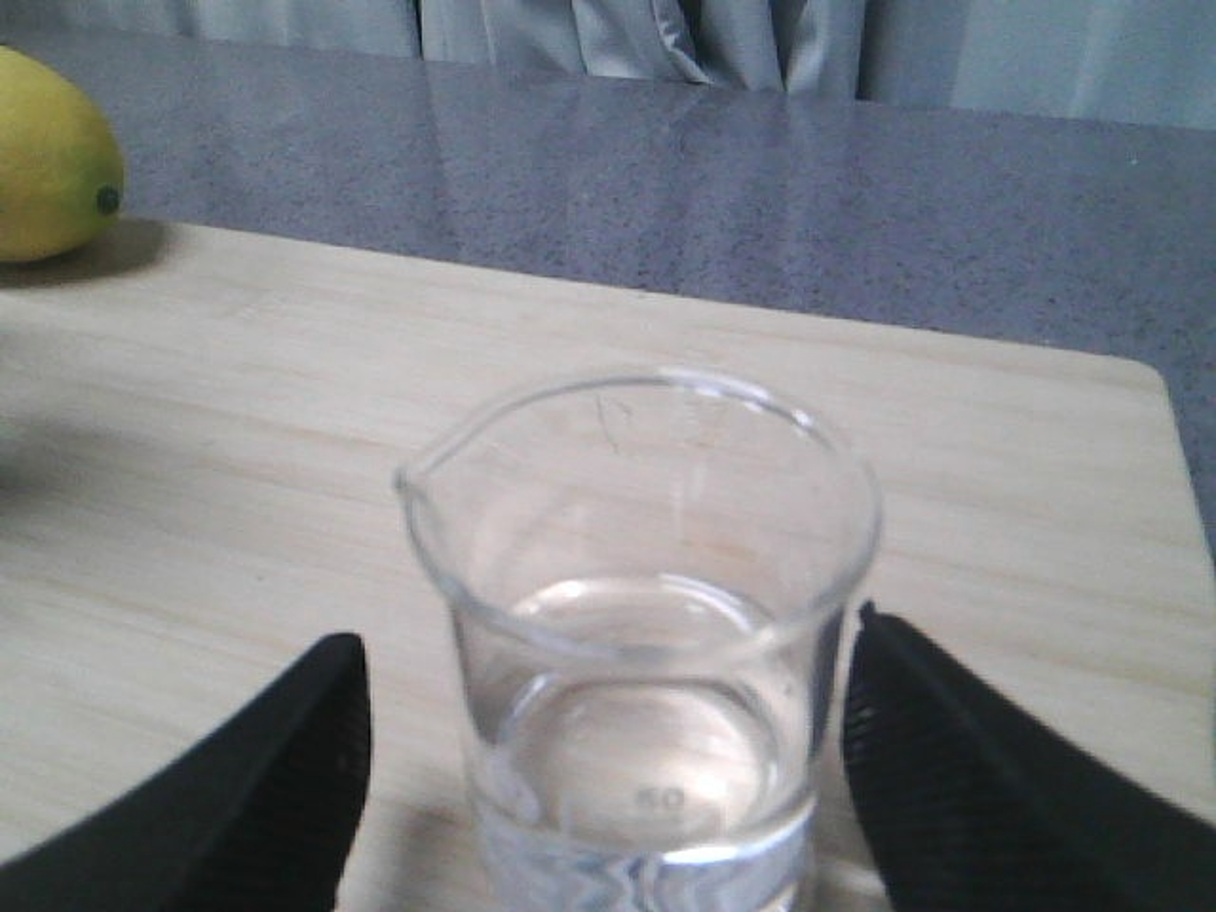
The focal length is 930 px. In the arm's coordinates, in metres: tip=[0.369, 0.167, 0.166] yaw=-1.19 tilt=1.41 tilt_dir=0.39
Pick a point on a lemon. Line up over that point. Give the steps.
Lemon: at (61, 160)
Where the gripper would land: (623, 819)
Gap right in the image ~ -0.158 m
Gap up in the image ~ 0.191 m
Image right, in the arm's axes = (cos(yaw), sin(yaw)) = (cos(-1.19), sin(-1.19)) = (0.372, -0.928)
Image up, in the arm's axes = (-sin(yaw), cos(yaw)) = (0.928, 0.372)
Move = gap right * image right + gap up * image up = -0.158 * (0.372, -0.928) + 0.191 * (0.928, 0.372) = (0.118, 0.218) m
New position = tip + move = (0.369, 0.167) + (0.118, 0.218) = (0.487, 0.385) m
Distance to move = sqrt(0.118**2 + 0.218**2) = 0.248 m
Lined up before the move (within 0.02 m)? 0.248 >= 0.02, so no
